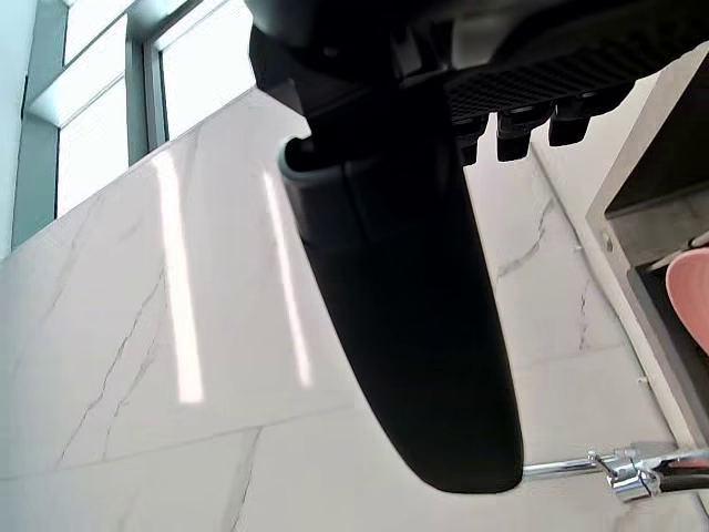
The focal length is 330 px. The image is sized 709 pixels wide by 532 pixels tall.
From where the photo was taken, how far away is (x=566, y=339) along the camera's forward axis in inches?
16.66

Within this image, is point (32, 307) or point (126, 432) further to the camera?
point (32, 307)

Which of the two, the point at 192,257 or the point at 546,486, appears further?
the point at 192,257

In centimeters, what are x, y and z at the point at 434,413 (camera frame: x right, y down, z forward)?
(1.3, 2.5, 6.0)

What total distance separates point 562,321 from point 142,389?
0.865m

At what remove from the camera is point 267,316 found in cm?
67.2

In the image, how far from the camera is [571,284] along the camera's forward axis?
433 millimetres

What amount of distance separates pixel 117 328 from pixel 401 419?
1022 millimetres

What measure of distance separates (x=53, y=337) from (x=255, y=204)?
2.548ft

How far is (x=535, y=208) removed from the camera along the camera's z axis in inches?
18.88

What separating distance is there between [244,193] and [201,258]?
184mm

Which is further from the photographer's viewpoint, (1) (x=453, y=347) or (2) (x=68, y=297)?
(2) (x=68, y=297)

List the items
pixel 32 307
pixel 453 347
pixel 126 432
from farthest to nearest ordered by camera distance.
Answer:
pixel 32 307, pixel 126 432, pixel 453 347

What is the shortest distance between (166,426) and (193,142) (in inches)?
27.35

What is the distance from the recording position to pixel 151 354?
2.586ft

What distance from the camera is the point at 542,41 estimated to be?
0.148 feet

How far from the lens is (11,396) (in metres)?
1.016

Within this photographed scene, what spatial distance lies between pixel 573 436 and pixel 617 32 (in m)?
0.473

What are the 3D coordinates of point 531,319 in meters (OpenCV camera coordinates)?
(0.226, 0.066, 0.448)

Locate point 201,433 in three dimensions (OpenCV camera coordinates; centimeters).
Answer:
(-32.6, 33.1, 68.1)

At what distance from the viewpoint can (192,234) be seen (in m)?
0.816

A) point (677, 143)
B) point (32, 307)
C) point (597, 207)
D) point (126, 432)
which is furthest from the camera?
point (32, 307)

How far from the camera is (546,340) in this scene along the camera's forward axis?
1.425 feet
